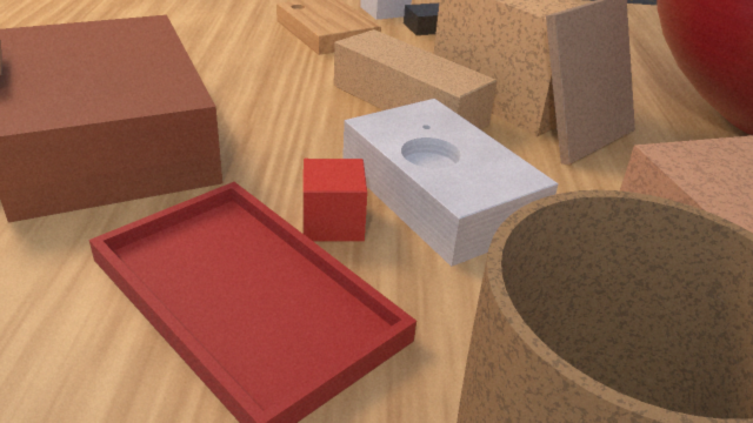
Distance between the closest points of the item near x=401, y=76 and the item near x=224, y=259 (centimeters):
13.8
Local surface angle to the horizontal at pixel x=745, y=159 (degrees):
0
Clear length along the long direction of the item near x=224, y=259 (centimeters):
12.5
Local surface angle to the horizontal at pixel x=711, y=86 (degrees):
50
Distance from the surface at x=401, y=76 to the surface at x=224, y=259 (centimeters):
18.2
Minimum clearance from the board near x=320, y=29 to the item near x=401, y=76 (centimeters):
4.4
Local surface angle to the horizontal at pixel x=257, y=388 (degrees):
0
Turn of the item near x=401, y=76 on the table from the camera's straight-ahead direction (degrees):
49
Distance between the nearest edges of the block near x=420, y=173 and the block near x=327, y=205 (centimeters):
1.3
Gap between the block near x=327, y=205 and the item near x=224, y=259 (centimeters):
0.6
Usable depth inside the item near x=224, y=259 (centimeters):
0.8
